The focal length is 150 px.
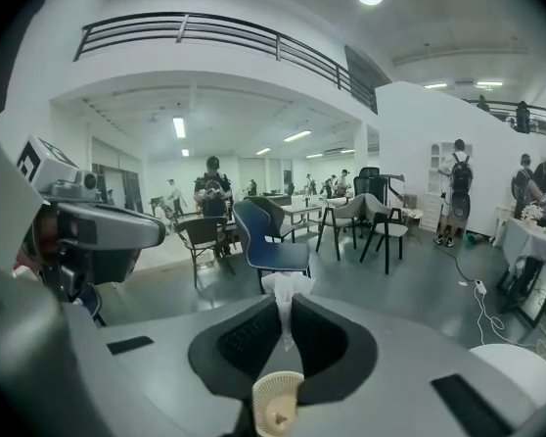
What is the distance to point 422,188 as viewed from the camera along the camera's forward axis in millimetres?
2467

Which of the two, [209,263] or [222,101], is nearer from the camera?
[209,263]

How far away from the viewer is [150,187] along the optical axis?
453.0 centimetres

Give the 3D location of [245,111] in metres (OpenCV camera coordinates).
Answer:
(-0.679, -2.453, 2.963)

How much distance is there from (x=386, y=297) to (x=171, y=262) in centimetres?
275.4

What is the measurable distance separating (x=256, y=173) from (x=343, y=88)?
3.760 meters

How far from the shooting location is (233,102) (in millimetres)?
2536

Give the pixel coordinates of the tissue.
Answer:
(285, 290)

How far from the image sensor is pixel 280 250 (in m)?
1.167

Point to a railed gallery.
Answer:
(215, 35)

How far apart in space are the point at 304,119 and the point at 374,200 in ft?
10.342

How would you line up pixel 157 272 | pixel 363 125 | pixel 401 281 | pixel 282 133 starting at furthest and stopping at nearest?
1. pixel 282 133
2. pixel 363 125
3. pixel 157 272
4. pixel 401 281

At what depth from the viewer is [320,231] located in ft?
6.080

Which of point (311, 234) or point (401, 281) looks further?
point (311, 234)

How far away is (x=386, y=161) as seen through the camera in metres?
3.202

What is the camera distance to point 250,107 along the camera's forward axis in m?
2.803

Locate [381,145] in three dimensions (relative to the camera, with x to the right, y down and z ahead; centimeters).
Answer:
(297.4, -206.3, 325.8)

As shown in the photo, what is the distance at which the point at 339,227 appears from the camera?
5.513ft

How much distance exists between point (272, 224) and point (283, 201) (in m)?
3.471
